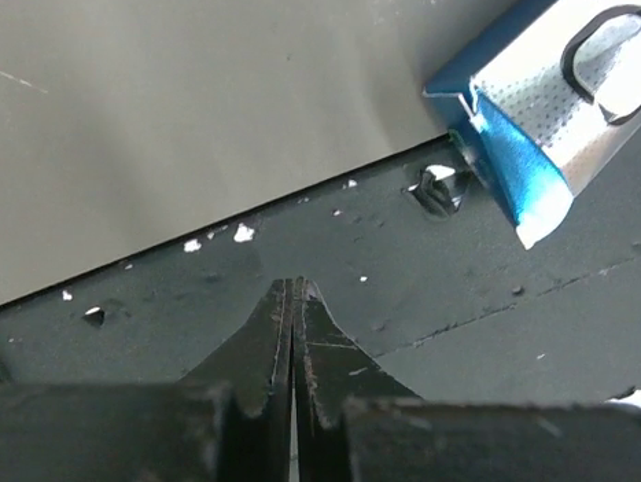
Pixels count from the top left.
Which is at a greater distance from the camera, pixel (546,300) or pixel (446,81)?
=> Pixel (546,300)
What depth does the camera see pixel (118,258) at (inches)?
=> 6.7 in
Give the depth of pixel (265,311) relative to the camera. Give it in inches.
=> 4.7 in
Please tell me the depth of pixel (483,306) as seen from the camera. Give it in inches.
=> 7.5 in
